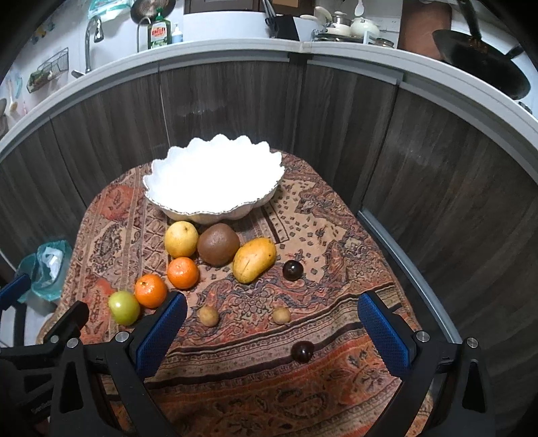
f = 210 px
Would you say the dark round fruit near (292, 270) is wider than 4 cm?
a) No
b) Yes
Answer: a
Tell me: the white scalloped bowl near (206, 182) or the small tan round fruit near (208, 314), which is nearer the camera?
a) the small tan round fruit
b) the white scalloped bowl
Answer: a
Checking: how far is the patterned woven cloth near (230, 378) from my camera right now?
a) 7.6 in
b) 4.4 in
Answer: a
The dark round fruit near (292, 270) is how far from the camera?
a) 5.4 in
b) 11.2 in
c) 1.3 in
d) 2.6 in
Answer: b
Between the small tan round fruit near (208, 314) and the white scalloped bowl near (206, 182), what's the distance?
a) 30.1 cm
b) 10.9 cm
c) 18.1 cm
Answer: a
